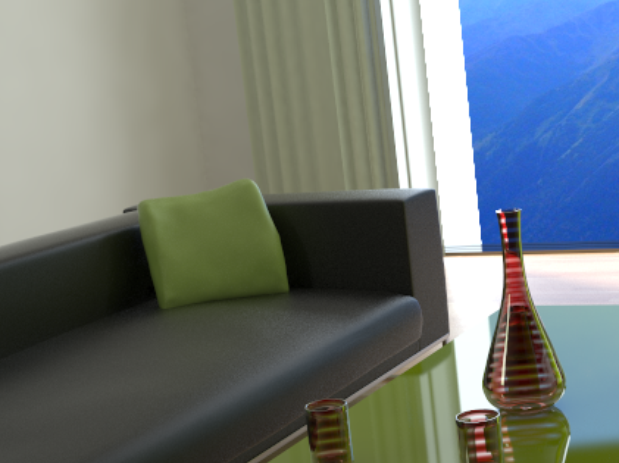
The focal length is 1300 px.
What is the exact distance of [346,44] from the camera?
20.6 feet

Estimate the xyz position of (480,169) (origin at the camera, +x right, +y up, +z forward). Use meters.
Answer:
(1.57, 0.57, 11.96)

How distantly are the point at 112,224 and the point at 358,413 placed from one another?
153cm

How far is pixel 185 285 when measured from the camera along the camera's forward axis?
3.87m

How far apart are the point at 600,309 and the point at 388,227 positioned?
2.58ft

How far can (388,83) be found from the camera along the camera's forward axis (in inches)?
245

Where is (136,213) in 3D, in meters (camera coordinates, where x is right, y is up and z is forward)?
(-0.53, 0.05, 4.16)

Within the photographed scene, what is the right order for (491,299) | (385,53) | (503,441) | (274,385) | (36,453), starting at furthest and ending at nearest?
1. (385,53)
2. (491,299)
3. (274,385)
4. (36,453)
5. (503,441)

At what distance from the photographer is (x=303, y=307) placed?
12.1 ft

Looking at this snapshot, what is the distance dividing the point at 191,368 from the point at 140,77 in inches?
141

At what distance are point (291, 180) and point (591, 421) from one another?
4.26 m

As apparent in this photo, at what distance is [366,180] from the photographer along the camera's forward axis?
6391 millimetres

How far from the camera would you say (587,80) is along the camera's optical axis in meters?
11.8

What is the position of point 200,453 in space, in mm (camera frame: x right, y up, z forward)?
(-228, -472, 2819)

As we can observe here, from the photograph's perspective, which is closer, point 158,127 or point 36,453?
point 36,453

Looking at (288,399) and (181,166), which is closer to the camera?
(288,399)

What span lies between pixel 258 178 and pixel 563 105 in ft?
19.4

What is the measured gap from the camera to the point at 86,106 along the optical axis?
616cm

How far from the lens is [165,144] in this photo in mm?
6675

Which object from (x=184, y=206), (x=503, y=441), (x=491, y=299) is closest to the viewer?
(x=503, y=441)

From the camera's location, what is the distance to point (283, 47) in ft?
21.3

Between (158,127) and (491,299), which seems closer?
(491,299)

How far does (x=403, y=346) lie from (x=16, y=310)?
41.6 inches
